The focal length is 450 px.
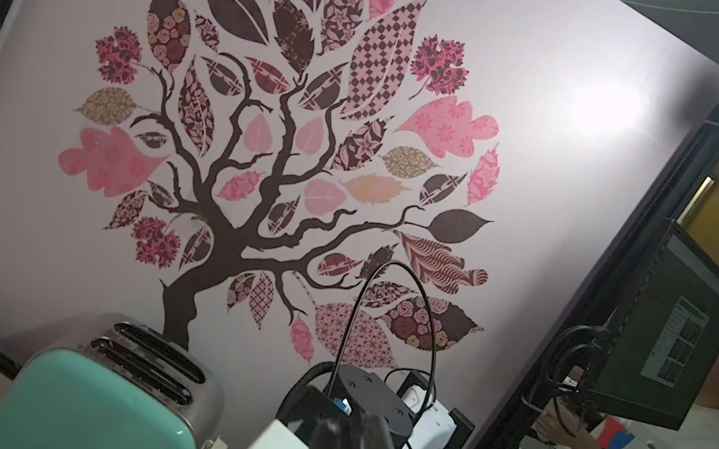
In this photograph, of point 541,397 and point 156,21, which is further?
point 541,397

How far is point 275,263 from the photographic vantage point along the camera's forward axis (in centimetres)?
75.1

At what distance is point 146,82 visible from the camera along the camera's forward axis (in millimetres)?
707

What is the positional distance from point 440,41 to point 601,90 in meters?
0.252

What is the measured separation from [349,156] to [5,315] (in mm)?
666

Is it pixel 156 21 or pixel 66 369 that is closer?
pixel 66 369

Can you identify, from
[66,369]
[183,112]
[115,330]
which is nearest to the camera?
[66,369]

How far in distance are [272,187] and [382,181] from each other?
0.582 feet

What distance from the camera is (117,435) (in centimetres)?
56.7

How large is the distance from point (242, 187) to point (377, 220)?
22.5 cm

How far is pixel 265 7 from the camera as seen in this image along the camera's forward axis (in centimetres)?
68.1

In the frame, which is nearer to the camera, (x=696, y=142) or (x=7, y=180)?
(x=696, y=142)

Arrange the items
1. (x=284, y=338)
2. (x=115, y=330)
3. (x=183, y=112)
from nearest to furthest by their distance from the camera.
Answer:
(x=115, y=330) < (x=183, y=112) < (x=284, y=338)

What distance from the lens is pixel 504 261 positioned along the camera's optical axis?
2.432 ft

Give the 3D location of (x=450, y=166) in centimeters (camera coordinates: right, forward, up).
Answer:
(14.3, 71.7, 8.9)

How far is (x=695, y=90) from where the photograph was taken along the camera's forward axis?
68.2 centimetres

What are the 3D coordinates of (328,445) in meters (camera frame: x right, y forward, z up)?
(-0.006, 0.087, -0.038)

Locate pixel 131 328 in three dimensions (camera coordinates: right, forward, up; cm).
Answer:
(-34.4, 68.2, -14.5)

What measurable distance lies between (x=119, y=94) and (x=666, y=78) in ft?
2.787

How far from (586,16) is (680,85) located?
0.557 ft

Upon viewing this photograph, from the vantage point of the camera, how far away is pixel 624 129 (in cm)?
69.7

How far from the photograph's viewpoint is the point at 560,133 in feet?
2.304

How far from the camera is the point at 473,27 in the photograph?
0.677 metres
